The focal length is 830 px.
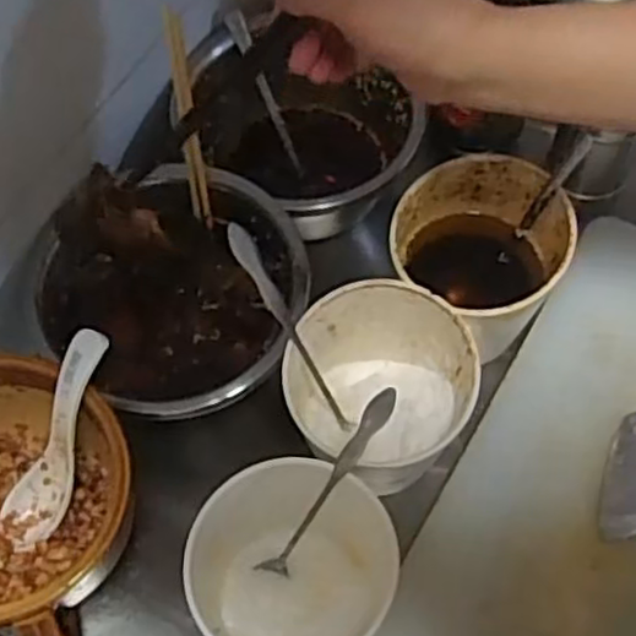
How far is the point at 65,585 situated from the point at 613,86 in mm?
365

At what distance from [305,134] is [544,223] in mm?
222

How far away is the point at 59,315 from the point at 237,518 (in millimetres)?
173

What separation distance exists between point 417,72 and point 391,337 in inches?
6.88

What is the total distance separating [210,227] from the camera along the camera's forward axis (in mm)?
588

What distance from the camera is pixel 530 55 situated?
41.5 cm

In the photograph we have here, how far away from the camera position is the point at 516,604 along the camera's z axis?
47.0cm

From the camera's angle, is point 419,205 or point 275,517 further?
point 419,205

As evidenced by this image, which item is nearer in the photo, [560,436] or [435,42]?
[435,42]

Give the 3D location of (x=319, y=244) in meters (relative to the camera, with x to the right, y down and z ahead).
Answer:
(0.002, -0.052, 0.652)

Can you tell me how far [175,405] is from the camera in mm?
500

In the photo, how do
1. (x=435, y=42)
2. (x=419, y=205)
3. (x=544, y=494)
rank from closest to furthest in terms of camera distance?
1. (x=435, y=42)
2. (x=544, y=494)
3. (x=419, y=205)

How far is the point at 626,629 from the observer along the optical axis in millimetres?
463

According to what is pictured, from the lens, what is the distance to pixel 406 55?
1.403 ft

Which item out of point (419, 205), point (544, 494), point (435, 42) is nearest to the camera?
point (435, 42)

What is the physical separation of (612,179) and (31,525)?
48.0cm

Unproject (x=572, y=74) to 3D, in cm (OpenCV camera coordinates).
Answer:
(12.2, -11.3, 41.5)

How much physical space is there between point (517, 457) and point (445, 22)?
0.26 m

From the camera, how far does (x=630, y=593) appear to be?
1.563ft

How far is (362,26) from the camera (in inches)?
16.78

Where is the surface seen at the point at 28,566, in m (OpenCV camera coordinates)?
(-0.166, 0.143, 0.467)

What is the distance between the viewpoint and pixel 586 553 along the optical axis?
1.610ft
